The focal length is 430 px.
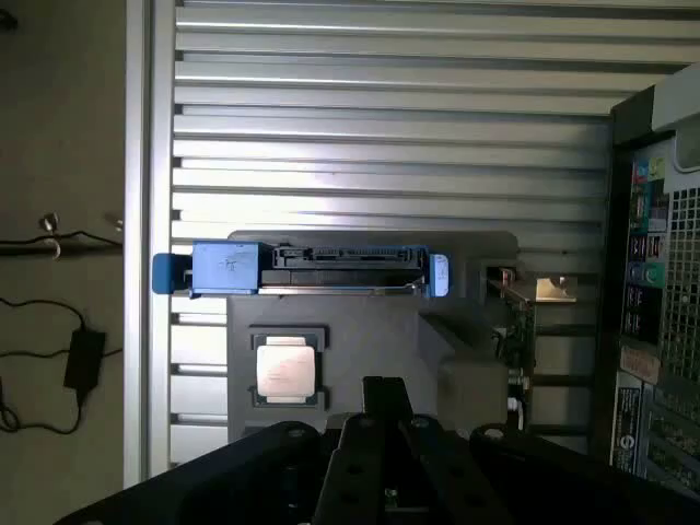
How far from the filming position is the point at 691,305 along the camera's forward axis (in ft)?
0.804

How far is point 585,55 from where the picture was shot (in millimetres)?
316

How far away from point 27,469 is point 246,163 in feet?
4.536

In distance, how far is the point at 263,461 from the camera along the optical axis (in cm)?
9.1

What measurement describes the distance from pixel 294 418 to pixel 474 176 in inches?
8.96

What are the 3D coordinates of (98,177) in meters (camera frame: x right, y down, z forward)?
(-0.682, -0.245, 1.164)

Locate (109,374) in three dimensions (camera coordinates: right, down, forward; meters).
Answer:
(-0.665, 0.298, 1.187)

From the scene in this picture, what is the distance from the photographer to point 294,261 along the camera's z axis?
0.572ft

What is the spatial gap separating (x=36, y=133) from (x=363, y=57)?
122.7 centimetres

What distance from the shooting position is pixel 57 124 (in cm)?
116.3

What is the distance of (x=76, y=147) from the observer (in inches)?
45.78

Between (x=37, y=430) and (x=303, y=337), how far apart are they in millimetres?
1297

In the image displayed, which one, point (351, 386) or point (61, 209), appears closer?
point (351, 386)

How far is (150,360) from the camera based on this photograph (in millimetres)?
336

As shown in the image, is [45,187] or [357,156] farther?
[45,187]

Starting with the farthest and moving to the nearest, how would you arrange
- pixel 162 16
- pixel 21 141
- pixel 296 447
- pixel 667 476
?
1. pixel 21 141
2. pixel 162 16
3. pixel 667 476
4. pixel 296 447

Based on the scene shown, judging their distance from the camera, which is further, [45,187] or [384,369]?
[45,187]

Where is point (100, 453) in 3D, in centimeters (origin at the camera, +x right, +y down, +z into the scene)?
(-70.3, 52.5, 120.1)

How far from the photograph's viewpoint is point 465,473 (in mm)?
84

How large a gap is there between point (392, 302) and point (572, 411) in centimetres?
16.5

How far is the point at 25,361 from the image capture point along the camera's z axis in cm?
119.2

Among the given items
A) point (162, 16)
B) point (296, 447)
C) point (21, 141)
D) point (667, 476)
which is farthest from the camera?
point (21, 141)

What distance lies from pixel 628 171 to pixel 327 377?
26.2 centimetres
